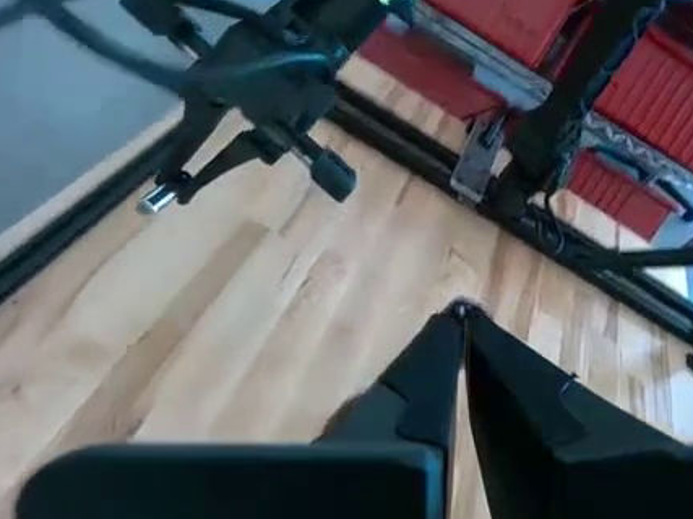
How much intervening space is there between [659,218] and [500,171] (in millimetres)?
794

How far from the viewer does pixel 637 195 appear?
126.3 centimetres

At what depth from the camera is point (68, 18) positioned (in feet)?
5.690

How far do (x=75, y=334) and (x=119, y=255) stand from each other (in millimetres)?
81

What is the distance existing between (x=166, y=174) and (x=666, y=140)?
3.674 feet

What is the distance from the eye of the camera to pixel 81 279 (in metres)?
0.463

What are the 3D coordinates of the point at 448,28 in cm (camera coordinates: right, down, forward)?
(23.0, -51.9, 114.9)

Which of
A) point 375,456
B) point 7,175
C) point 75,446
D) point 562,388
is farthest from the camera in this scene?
point 7,175

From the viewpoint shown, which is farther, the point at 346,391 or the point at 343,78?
the point at 343,78

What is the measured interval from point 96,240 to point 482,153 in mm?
503

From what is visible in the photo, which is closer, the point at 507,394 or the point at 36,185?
the point at 507,394

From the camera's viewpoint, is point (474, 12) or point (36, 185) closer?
point (474, 12)

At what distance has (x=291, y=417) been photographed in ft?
1.492

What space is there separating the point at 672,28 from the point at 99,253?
1170 millimetres

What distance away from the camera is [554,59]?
1.134 meters

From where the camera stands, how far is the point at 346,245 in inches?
23.00

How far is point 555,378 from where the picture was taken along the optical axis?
0.073 m

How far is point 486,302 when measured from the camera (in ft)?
1.986

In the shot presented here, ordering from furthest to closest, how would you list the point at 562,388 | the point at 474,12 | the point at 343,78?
1. the point at 474,12
2. the point at 343,78
3. the point at 562,388

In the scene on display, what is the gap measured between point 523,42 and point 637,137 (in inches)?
13.34

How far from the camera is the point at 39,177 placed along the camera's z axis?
4.447 ft

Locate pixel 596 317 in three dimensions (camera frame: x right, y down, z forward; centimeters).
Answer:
(32.9, 7.6, 65.7)

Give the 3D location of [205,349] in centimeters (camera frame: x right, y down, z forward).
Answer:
(-11.7, 7.6, 46.4)
